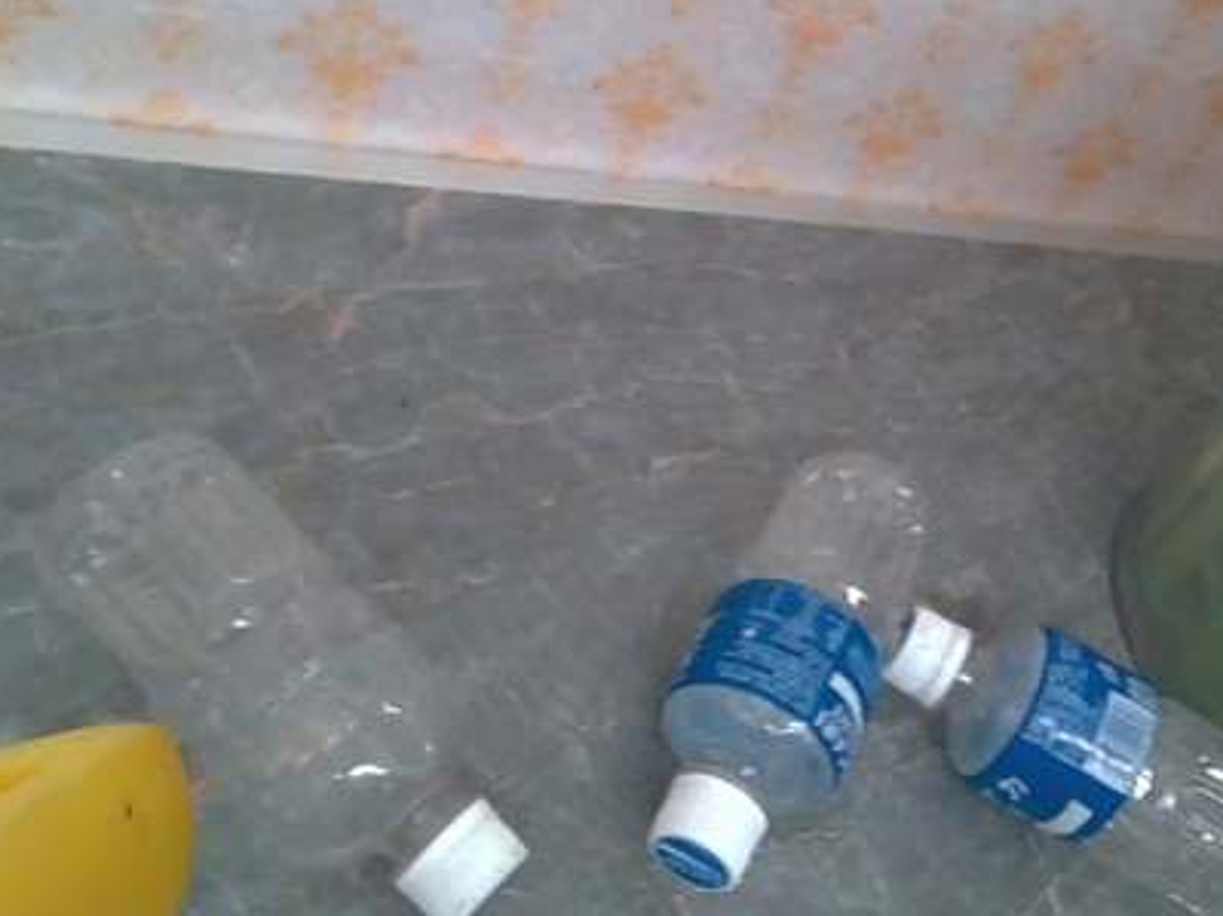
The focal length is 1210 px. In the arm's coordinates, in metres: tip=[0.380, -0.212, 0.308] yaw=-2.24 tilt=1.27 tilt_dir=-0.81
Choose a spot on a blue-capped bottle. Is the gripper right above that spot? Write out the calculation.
Blue-capped bottle: pixel (773, 700)
Where the gripper would land: below the picture
Gap right in the picture ≈ 0.100 m
Gap up in the picture ≈ 0.143 m
Picture right, in the arm's axes = (cos(yaw), sin(yaw)) = (cos(-2.24), sin(-2.24)) = (-0.620, -0.784)
Picture up, in the arm's axes = (-sin(yaw), cos(yaw)) = (0.784, -0.620)
Move = gap right × picture right + gap up × picture up = 0.100 × (-0.620, -0.784) + 0.143 × (0.784, -0.620) = (0.050, -0.167) m
Goal = tip + move = (0.380, -0.212) + (0.050, -0.167) = (0.430, -0.379) m
Length of the move = √(0.050² + (-0.167)²) = 0.174 m
Lined up (within 0.02 m)? 0.174 ≥ 0.02, so no
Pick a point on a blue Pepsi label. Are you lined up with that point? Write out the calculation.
Blue Pepsi label: pixel (1071, 761)
Where the gripper would land: below the picture
Gap right in the picture ≈ 0.211 m
Gap up in the picture ≈ 0.146 m
Picture right, in the arm's axes = (cos(yaw), sin(yaw)) = (cos(-2.24), sin(-2.24)) = (-0.620, -0.784)
Picture up, in the arm's axes = (-sin(yaw), cos(yaw)) = (0.784, -0.620)
Move = gap right × picture right + gap up × picture up = 0.211 × (-0.620, -0.784) + 0.146 × (0.784, -0.620) = (-0.016, -0.256) m
Goal = tip + move = (0.380, -0.212) + (-0.016, -0.256) = (0.364, -0.468) m
Length of the move = √((-0.016)² + (-0.256)²) = 0.256 m
Lined up (within 0.02 m)? 0.256 ≥ 0.02, so no
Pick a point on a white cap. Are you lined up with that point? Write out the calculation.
White cap: pixel (473, 856)
Where the gripper would land: below the picture
Gap right in the picture ≈ 0.020 m
Gap up in the picture ≈ 0.089 m
Picture right, in the arm's axes = (cos(yaw), sin(yaw)) = (cos(-2.24), sin(-2.24)) = (-0.620, -0.784)
Picture up, in the arm's axes = (-sin(yaw), cos(yaw)) = (0.784, -0.620)
Move = gap right × picture right + gap up × picture up = 0.020 × (-0.620, -0.784) + 0.089 × (0.784, -0.620) = (0.057, -0.071) m
Goal = tip + move = (0.380, -0.212) + (0.057, -0.071) = (0.437, -0.283) m
Length of the move = √(0.057² + (-0.071)²) = 0.091 m
Lined up (within 0.02 m)? 0.091 ≥ 0.02, so no
